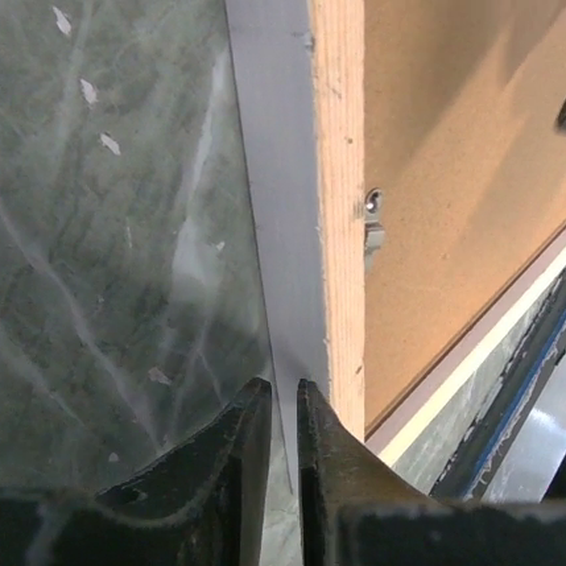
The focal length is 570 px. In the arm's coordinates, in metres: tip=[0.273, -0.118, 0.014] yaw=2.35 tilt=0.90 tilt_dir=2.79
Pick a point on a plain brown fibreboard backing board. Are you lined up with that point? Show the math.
Plain brown fibreboard backing board: pixel (476, 62)
Spot straight below the gripper: (257, 372)
Offset right in the image ≈ 0.080 m
Offset up in the image ≈ 0.071 m
Image right, in the arm's axes = (cos(yaw), sin(yaw)) = (cos(2.35), sin(2.35)) = (-0.703, 0.711)
Image up, in the arm's axes = (-sin(yaw), cos(yaw)) = (-0.711, -0.703)
Move = offset right × image right + offset up × image up = 0.080 × (-0.703, 0.711) + 0.071 × (-0.711, -0.703) = (-0.107, 0.007) m
Target = tip + move = (0.273, -0.118) + (-0.107, 0.007) = (0.166, -0.111) m
Distance to move = √((-0.107)² + 0.007²) = 0.107 m
Lined up (within 0.02 m)? 0.107 ≥ 0.02, so no
